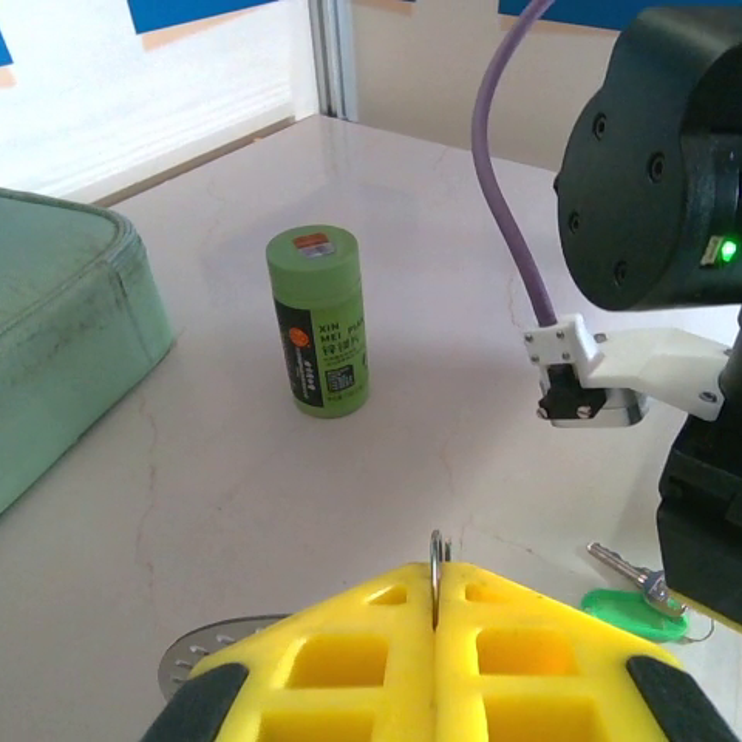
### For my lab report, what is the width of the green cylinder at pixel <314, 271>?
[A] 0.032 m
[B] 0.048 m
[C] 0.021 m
[B] 0.048 m

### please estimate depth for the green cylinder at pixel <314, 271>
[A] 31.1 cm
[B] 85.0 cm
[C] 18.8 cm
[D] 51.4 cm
[A] 31.1 cm

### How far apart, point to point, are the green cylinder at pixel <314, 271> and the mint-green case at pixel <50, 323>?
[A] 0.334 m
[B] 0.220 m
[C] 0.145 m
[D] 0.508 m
[C] 0.145 m

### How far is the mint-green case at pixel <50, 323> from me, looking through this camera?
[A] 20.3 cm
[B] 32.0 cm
[B] 32.0 cm

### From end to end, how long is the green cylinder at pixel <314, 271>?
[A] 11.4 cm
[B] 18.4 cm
[A] 11.4 cm

